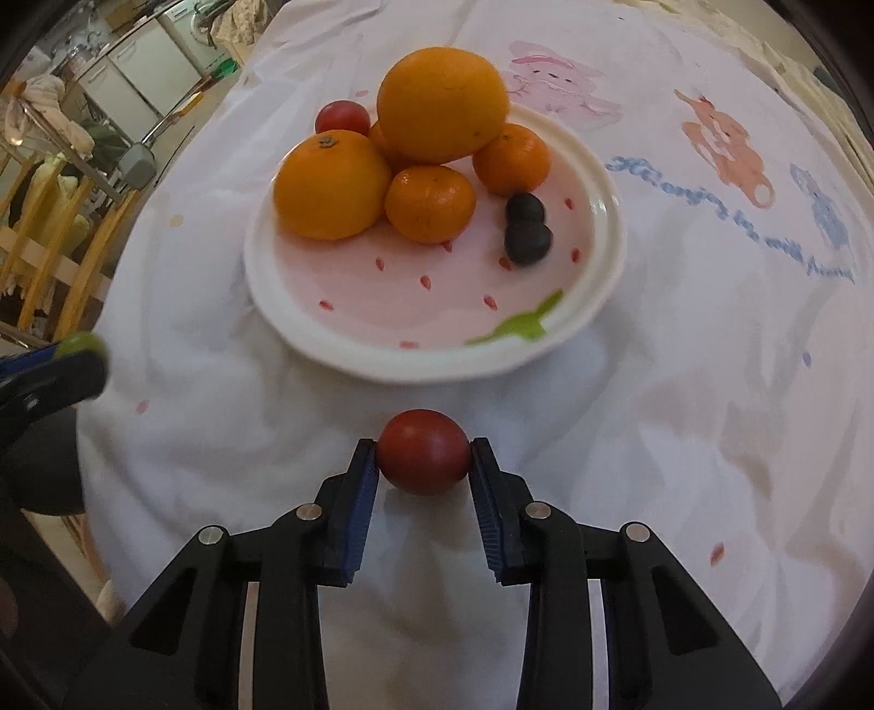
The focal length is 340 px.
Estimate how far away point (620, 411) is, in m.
0.12
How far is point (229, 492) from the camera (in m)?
0.14
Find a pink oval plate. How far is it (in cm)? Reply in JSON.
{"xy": [394, 295], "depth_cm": 16.4}
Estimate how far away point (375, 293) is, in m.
0.17
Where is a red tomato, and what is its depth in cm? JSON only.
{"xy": [424, 451], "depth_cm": 10.8}
